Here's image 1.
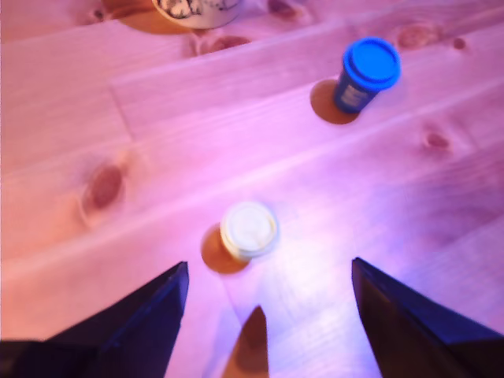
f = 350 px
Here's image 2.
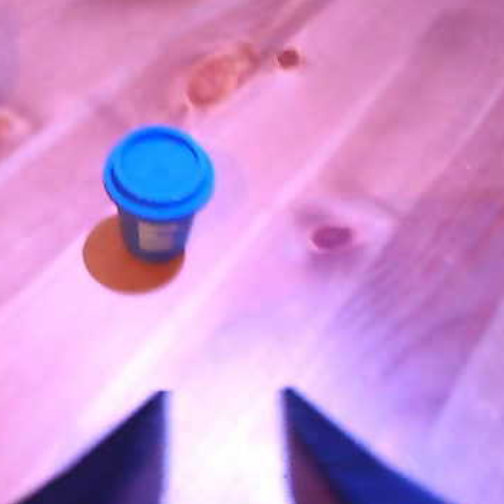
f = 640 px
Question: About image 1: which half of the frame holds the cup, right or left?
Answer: right

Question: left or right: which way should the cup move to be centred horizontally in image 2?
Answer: right

